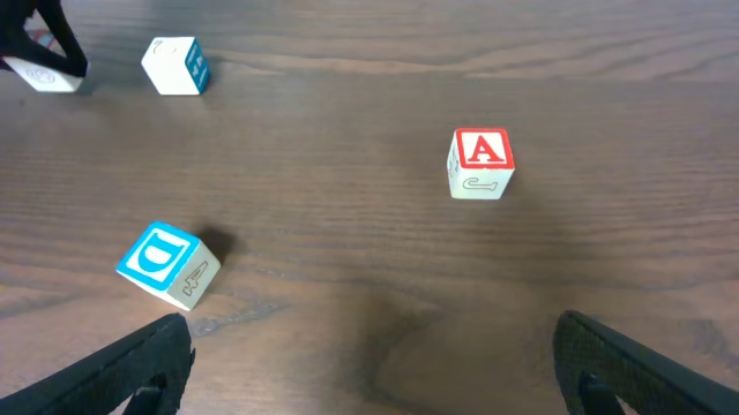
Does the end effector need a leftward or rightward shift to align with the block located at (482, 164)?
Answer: Right for the block located at (482, 164).
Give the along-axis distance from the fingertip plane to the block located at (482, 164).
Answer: Around 4.8in to go.
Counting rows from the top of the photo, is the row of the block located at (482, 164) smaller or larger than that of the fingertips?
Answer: The row number is smaller for the block located at (482, 164).
